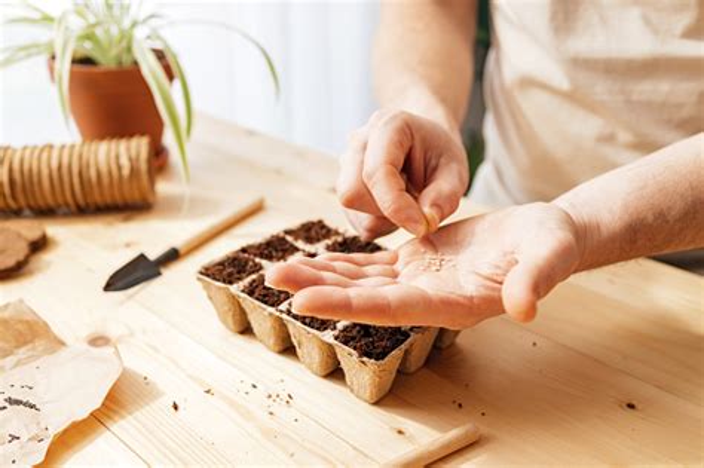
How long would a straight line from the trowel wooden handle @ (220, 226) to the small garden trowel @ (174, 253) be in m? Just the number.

0.066

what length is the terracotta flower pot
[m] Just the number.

0.152

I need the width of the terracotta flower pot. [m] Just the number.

0.108

